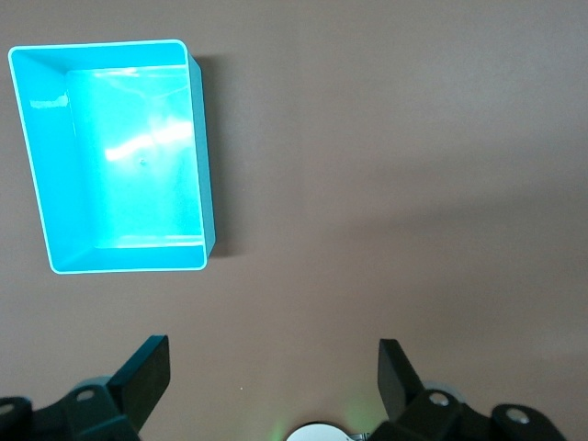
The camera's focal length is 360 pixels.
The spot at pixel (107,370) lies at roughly 687mm from the camera.
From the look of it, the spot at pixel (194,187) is 610mm from the camera.
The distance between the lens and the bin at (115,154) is 600mm.
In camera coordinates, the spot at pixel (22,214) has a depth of 620mm.
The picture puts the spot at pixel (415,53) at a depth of 559mm.
